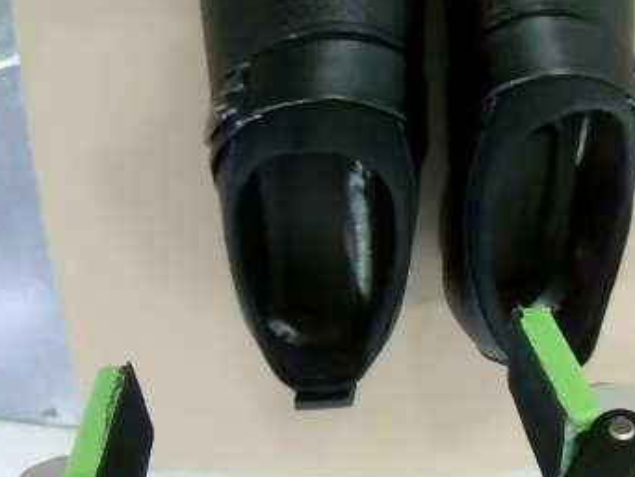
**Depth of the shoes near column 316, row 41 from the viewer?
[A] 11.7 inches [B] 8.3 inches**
[B] 8.3 inches

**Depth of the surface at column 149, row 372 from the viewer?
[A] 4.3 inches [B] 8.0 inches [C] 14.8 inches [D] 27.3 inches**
[C] 14.8 inches

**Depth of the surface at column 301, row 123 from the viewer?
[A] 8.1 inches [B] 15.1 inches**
[A] 8.1 inches

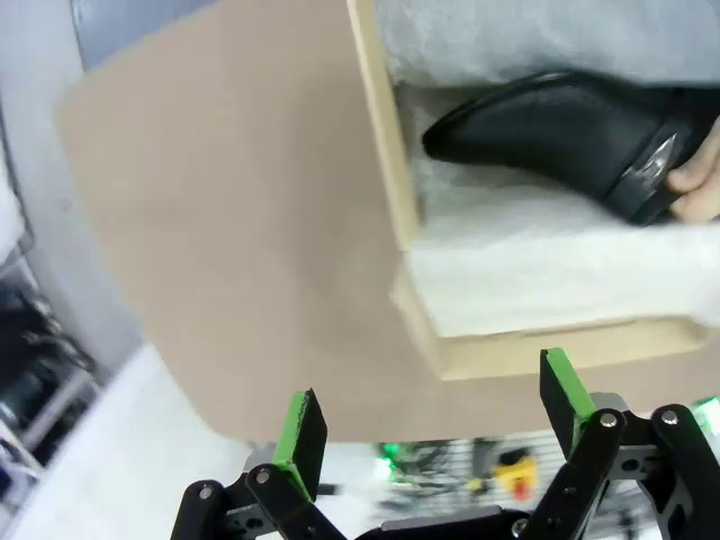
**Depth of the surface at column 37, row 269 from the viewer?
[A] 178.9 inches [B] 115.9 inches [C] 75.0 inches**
[C] 75.0 inches

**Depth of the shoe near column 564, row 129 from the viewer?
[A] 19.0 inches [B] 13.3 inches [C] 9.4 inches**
[C] 9.4 inches

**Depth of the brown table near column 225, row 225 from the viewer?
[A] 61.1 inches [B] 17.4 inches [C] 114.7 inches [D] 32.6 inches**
[B] 17.4 inches

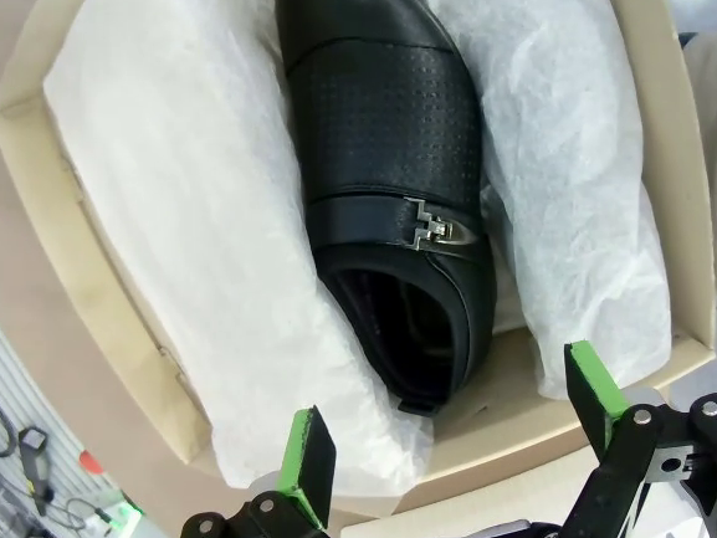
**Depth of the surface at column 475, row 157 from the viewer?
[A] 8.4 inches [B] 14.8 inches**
[A] 8.4 inches

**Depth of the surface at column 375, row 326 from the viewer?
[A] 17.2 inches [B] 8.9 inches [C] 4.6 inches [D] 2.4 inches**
[B] 8.9 inches

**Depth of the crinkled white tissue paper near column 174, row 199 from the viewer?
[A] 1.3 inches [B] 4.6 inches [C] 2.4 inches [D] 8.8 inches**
[D] 8.8 inches

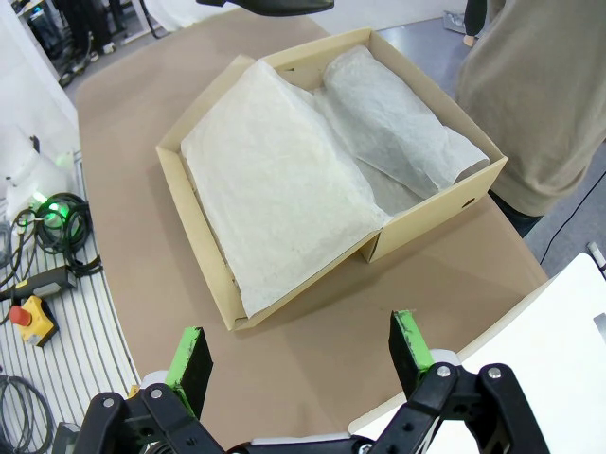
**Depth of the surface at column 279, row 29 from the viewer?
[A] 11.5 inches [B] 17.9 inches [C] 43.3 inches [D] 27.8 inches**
[D] 27.8 inches

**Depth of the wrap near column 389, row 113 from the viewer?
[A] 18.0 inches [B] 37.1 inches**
[A] 18.0 inches

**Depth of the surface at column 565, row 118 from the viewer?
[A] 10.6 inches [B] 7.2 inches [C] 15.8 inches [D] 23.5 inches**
[C] 15.8 inches

